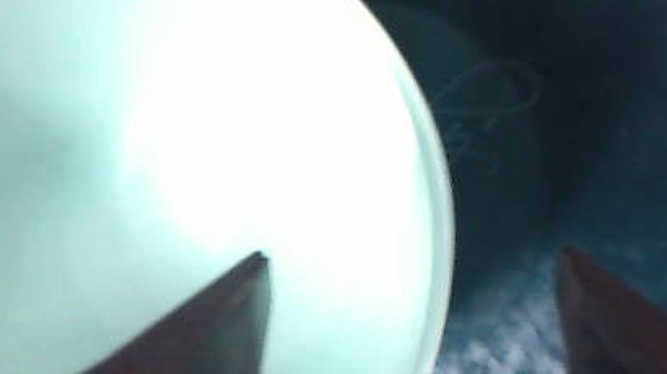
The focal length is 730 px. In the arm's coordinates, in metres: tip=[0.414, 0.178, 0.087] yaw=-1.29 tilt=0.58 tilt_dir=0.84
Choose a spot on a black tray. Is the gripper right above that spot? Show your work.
Black tray: at (654, 36)
Going straight down, the gripper lands at: (421, 272)
Gap right in the image ≈ 0.040 m
Gap up in the image ≈ 0.048 m
Image right, in the arm's axes = (cos(yaw), sin(yaw)) = (cos(-1.29), sin(-1.29)) = (0.277, -0.961)
Image up, in the arm's axes = (-sin(yaw), cos(yaw)) = (0.961, 0.277)
Move = gap right · image right + gap up · image up = 0.040 · (0.277, -0.961) + 0.048 · (0.961, 0.277) = (0.057, -0.025) m
New position = tip + move = (0.414, 0.178) + (0.057, -0.025) = (0.471, 0.153) m
Distance to move = √(0.057² + (-0.025)²) = 0.062 m
Lined up (within 0.02 m)? 0.062 ≥ 0.02, so no
